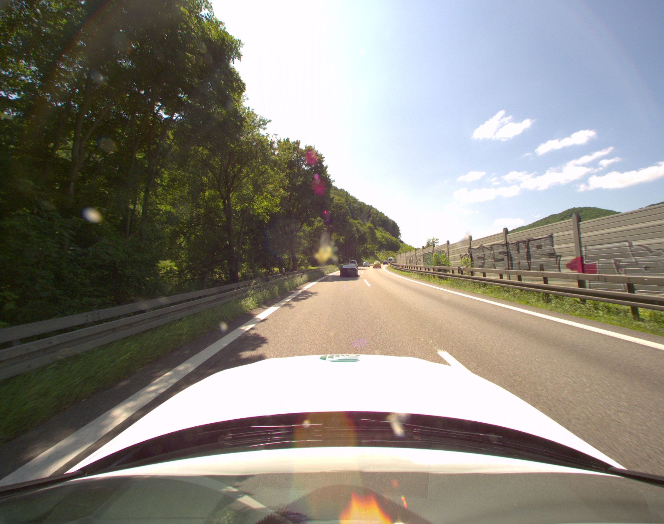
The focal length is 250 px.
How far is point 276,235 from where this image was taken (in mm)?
30276

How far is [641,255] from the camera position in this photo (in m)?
7.50

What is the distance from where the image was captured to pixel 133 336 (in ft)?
14.4

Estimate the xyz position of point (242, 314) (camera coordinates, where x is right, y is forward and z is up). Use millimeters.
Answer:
(-2822, 7484, -1593)

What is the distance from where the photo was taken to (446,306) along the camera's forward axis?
8.57m

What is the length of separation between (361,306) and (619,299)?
677cm

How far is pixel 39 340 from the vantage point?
2927 millimetres

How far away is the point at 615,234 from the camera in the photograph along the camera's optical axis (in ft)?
26.8

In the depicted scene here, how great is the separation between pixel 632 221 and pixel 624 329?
446 centimetres

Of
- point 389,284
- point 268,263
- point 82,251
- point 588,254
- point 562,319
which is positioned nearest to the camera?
point 82,251

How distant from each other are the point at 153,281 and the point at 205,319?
4.90m

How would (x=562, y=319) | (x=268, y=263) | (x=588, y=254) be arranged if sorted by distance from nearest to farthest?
(x=562, y=319) → (x=588, y=254) → (x=268, y=263)

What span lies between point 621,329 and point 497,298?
4.94m

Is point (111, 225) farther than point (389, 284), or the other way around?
point (389, 284)

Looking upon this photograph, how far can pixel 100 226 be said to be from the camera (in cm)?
730

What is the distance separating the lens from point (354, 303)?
9338 mm

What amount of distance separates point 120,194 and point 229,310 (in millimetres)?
5670

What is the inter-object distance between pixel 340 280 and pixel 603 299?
16.0m

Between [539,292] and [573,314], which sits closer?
[573,314]

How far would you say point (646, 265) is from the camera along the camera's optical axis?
24.2 ft

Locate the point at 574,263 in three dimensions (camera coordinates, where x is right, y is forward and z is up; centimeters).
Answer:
(924, 965, -11)

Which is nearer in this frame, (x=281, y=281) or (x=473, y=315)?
(x=473, y=315)

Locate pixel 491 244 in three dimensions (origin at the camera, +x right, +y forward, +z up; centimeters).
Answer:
(933, 1498, 93)
